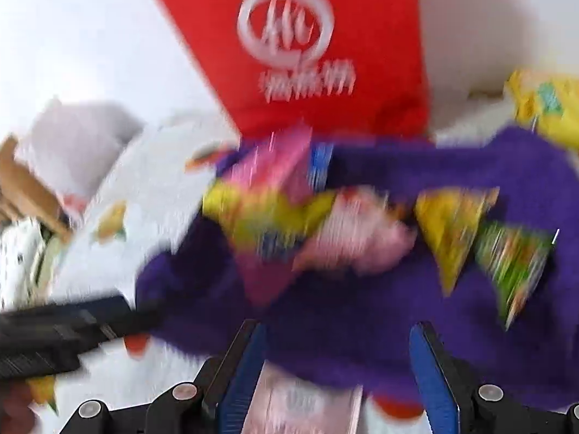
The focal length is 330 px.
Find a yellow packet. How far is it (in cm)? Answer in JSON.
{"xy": [446, 214], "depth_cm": 22.5}
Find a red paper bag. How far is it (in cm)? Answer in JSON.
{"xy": [293, 1], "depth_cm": 22.0}
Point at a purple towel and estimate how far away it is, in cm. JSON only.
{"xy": [341, 329], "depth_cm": 24.6}
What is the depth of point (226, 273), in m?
0.30
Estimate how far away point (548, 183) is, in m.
0.24
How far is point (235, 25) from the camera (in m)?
0.24
